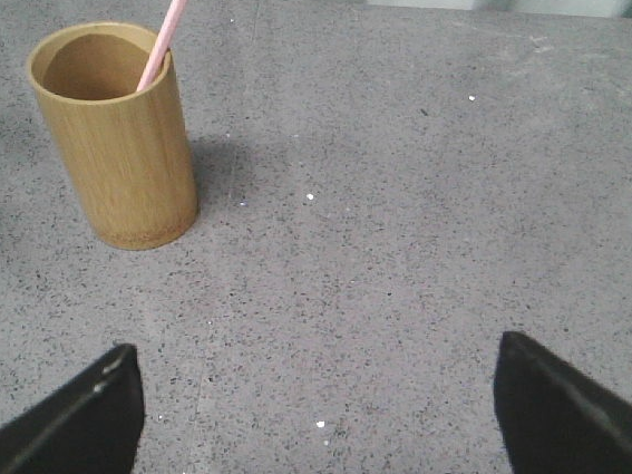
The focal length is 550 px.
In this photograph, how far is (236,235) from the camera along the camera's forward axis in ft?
1.329

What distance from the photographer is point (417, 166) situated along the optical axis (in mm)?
465

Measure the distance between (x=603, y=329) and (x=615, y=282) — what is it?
0.148ft

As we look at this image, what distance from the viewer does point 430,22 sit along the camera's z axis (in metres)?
0.613

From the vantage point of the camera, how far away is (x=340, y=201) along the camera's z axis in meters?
0.434

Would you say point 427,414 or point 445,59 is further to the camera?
point 445,59

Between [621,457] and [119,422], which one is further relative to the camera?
[119,422]

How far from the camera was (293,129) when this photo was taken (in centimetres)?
48.5

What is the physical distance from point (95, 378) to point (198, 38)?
1.731 ft

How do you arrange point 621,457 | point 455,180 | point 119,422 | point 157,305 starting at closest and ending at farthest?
point 621,457
point 119,422
point 157,305
point 455,180

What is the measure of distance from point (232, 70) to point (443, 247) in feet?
0.898

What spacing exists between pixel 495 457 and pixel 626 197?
26.2cm

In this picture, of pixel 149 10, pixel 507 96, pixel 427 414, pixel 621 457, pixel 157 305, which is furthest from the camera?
pixel 149 10

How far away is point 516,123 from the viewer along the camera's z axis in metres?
0.510

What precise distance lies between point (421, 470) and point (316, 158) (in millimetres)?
256

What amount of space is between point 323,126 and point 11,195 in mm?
257

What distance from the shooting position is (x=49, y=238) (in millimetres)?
392

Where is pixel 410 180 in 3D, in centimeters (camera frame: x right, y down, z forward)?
(7.9, -4.7, 45.5)

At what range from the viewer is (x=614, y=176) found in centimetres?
47.2

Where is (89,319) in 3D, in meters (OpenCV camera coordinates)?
(-0.145, 0.053, 0.354)

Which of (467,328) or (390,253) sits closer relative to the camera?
(467,328)

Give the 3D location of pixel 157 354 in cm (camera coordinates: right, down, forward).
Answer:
(-9.8, 7.3, 34.3)

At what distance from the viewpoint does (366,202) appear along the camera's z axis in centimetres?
43.5
